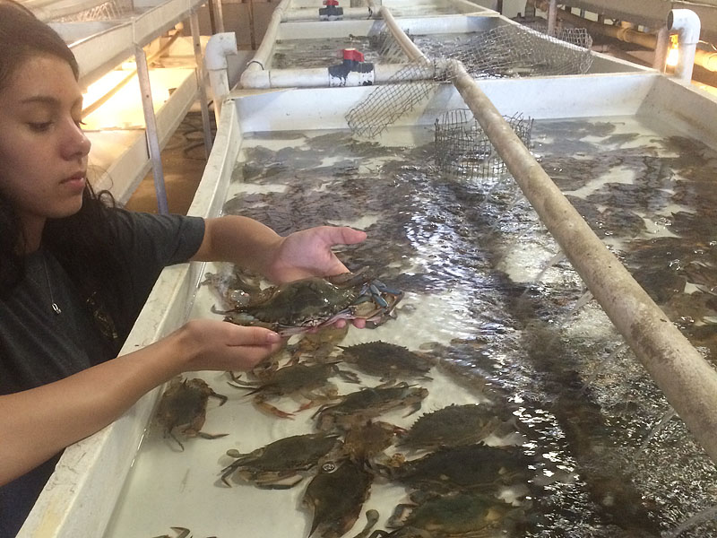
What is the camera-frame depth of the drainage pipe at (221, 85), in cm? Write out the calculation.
Edges: (217, 33), (217, 126)
Actual size across the line of sight: about 25.5 cm
Size in pixels = 126 - 33 = 93 px
Focal length: about 600 px
Depth = focal length * actual size / size in pixels = 600 * 25.5 / 93 = 164.5 cm
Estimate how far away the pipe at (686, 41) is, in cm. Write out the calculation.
Edges: (686, 8), (678, 79)
Actual size across the line of sight: about 20.4 cm
Size in pixels = sqrt((686 - 678)^2 + (79 - 8)^2) = 71 px
Depth = focal length * actual size / size in pixels = 600 * 20.4 / 71 = 172.4 cm
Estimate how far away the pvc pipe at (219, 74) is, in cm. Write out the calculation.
Edges: (234, 33), (217, 126)
Actual size across the line of sight: about 26.0 cm
Size in pixels = sqrt((234 - 217)^2 + (126 - 33)^2) = 95 px
Depth = focal length * actual size / size in pixels = 600 * 26.0 / 95 = 164.2 cm
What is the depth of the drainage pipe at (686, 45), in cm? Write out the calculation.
Edges: (684, 8), (684, 81)
Actual size across the line of sight: about 21.2 cm
Size in pixels = 81 - 8 = 73 px
Depth = focal length * actual size / size in pixels = 600 * 21.2 / 73 = 174.2 cm
